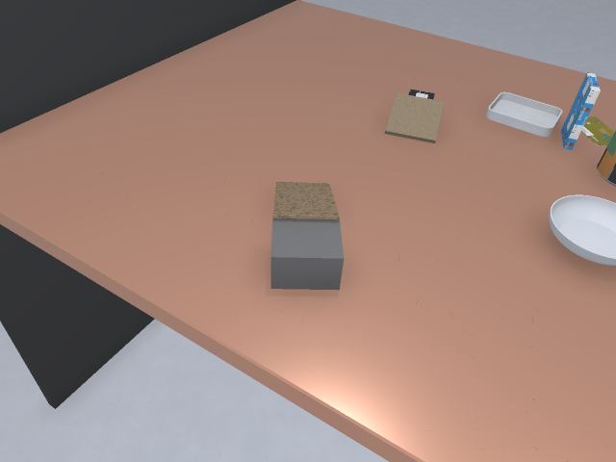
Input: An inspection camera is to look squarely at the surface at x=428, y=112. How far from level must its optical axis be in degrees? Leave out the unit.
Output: 69
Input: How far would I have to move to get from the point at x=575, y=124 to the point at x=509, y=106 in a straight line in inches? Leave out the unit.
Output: 5.4
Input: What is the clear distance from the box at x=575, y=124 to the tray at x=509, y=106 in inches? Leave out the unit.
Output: 0.4
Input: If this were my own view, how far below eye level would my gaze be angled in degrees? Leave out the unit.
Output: 42
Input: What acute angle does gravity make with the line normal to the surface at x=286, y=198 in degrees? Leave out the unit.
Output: 22
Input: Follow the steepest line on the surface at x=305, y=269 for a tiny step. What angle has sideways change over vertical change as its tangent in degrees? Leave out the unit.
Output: 0
